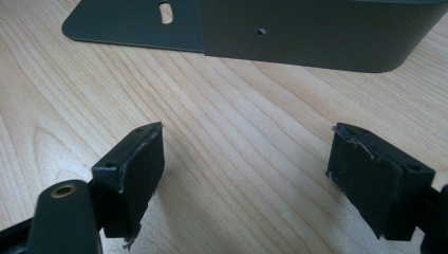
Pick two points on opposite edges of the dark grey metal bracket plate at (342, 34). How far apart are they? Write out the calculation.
Real size ≈ 20.4 cm
Opposite edges: (68, 35), (424, 35)
Apparent size = 424 - 68 = 356 px
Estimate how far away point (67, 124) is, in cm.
11.9
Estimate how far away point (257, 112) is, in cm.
11.9
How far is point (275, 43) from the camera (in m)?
0.123
